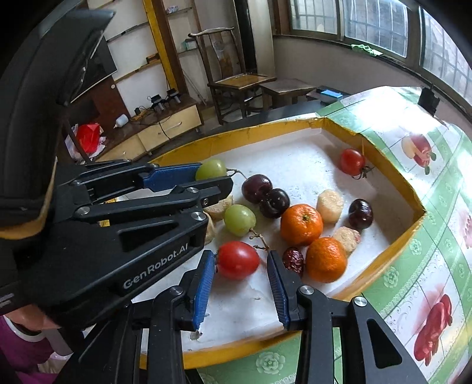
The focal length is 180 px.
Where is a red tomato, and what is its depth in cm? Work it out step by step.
Pixel: (237, 260)
Opposite edges: (239, 241), (239, 280)
Size in the image = 280 − 241 = 39 px
Actual size ≈ 2.7 cm
Distance from the camera = focal length × actual size ÷ size in the image = 180 × 2.7 ÷ 39 = 12.5 cm
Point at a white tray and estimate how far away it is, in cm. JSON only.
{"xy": [295, 165], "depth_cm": 20.4}
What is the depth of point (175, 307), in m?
0.07
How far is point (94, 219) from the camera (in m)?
0.06
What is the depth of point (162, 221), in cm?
7.1
